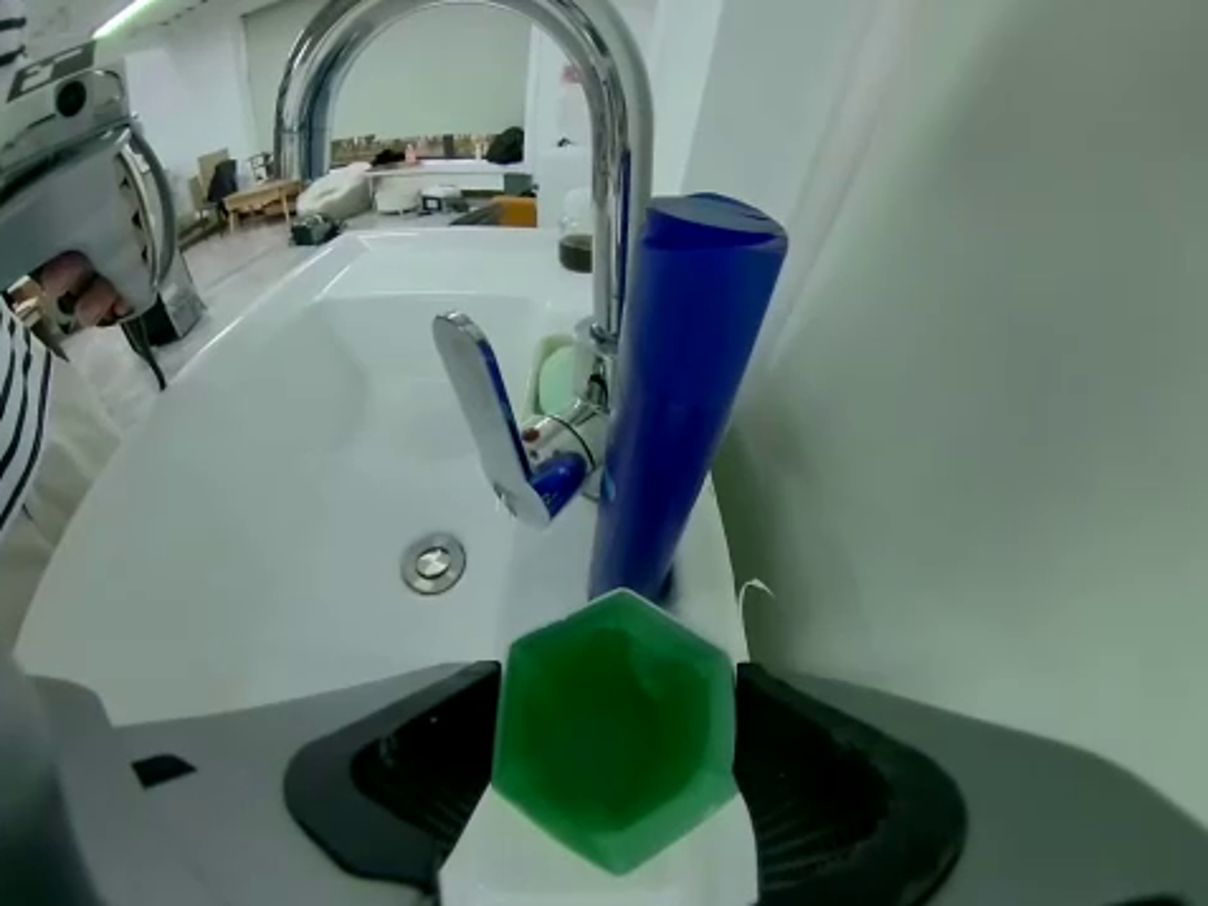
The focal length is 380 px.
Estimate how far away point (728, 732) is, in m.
0.066
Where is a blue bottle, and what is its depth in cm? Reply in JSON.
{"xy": [710, 254], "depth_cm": 5.8}
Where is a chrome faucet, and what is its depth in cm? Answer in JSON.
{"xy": [543, 464], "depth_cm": 16.5}
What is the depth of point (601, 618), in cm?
7.6
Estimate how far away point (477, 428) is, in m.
0.144
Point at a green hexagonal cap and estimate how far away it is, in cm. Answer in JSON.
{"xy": [616, 740], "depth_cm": 6.7}
